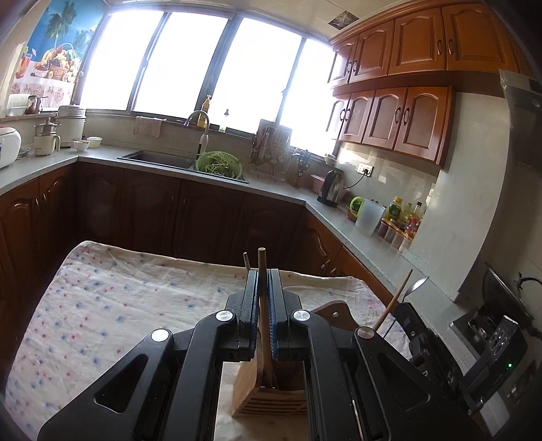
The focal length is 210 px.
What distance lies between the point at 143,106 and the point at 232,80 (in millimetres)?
819

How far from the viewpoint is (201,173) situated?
3.681 ft

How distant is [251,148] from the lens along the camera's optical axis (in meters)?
1.564

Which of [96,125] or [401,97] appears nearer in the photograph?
[401,97]

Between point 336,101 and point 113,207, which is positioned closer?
point 113,207

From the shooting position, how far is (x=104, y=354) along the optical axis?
190 mm

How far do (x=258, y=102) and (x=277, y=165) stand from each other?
2.125 feet

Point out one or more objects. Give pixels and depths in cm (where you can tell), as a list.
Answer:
- white pitcher (369, 217): 95.4 cm
- stove (487, 333)
- kettle (330, 188): 129.5 cm
- slatted wooden utensil holder (271, 397): 14.7 cm
- grey countertop (338, 223): 97.8 cm
- green colander (219, 165): 131.3 cm

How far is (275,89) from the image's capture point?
1586 mm

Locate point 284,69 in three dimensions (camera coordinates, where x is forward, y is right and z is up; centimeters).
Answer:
(152.1, 21.6, 138.5)

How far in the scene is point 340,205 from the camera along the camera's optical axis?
1425mm

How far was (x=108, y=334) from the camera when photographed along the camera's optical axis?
22.3 centimetres

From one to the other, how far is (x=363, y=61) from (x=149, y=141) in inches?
66.30

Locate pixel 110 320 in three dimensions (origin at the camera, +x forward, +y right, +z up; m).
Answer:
(0.248, -0.245, -0.159)

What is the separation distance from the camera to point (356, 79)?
106.7 cm

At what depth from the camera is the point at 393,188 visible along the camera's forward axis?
3.909 feet

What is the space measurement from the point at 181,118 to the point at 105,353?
172.9cm

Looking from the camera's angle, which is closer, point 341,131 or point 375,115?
point 375,115
